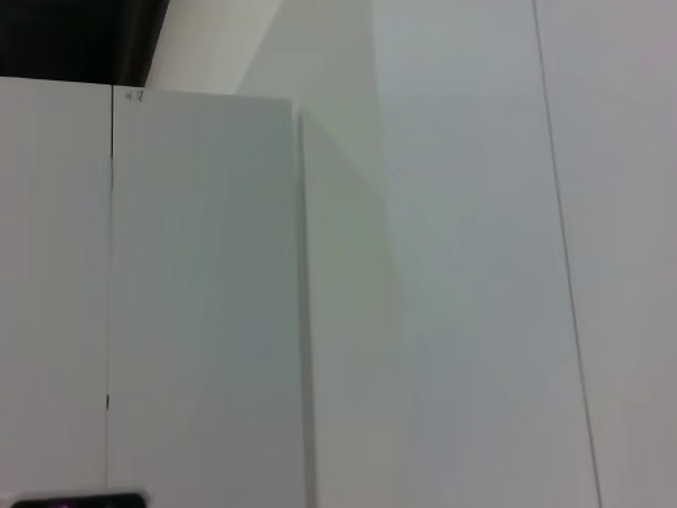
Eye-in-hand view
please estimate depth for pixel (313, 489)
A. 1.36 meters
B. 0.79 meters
A.

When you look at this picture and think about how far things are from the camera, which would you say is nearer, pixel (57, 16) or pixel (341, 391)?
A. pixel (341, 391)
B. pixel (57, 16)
A.

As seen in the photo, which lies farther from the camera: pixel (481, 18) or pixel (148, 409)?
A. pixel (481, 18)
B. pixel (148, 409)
B.

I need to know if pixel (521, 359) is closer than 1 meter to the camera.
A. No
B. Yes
B.

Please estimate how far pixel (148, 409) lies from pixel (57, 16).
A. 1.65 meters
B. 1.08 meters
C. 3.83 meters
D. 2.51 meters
D.

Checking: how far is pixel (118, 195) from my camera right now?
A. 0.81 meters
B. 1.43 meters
B.

